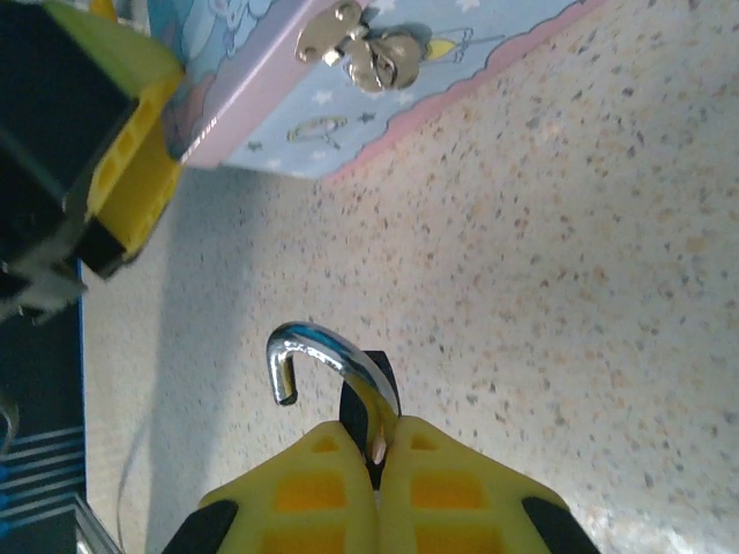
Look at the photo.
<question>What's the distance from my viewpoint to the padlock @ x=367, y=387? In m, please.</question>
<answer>About 0.083 m</answer>
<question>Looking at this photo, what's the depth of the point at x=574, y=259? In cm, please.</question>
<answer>About 13.4 cm</answer>
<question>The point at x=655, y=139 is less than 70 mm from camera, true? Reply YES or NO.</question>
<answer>NO</answer>
